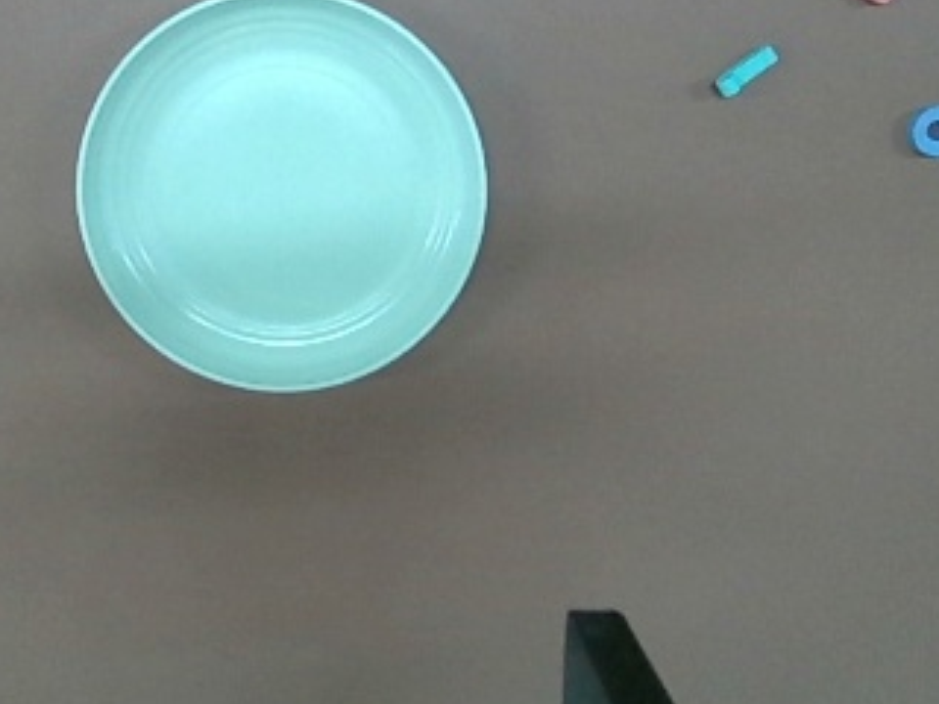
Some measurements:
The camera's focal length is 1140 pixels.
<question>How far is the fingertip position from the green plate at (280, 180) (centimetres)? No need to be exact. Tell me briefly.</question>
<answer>From the fingertips, the distance to the green plate at (280, 180) comes to 41 centimetres.</answer>
